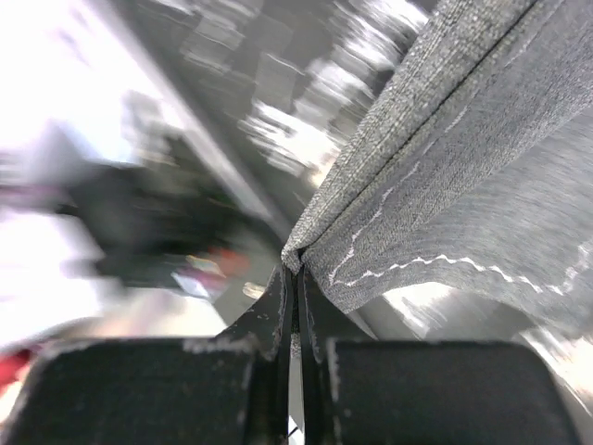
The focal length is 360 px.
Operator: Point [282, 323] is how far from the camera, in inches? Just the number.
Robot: 3.4
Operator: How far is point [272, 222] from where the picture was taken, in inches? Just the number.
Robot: 13.4
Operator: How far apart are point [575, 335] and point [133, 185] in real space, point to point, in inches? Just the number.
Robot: 12.5
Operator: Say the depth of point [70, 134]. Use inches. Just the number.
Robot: 17.8
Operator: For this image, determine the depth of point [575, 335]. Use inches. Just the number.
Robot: 9.6
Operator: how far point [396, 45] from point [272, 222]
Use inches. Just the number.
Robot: 7.0
